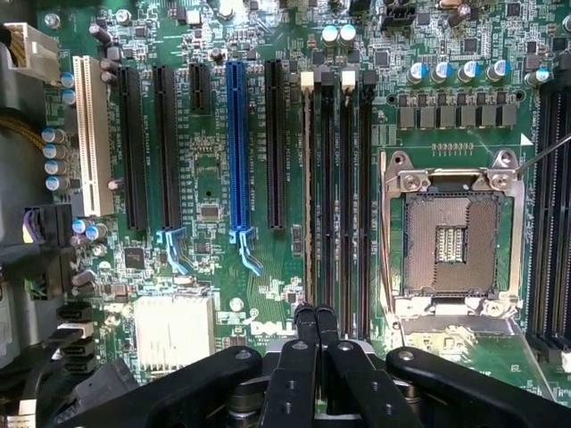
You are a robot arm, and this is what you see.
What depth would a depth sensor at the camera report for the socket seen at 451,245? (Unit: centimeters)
I'd say 19.3 centimetres.
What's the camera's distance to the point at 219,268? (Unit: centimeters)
20.6 centimetres from the camera.
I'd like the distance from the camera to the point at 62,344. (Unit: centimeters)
I'd say 19.6 centimetres.
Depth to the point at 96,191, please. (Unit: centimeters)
Somewhere near 19.2 centimetres.
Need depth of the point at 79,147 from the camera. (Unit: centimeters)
It's 20.3 centimetres away.
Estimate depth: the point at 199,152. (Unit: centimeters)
That's 20.0 centimetres.
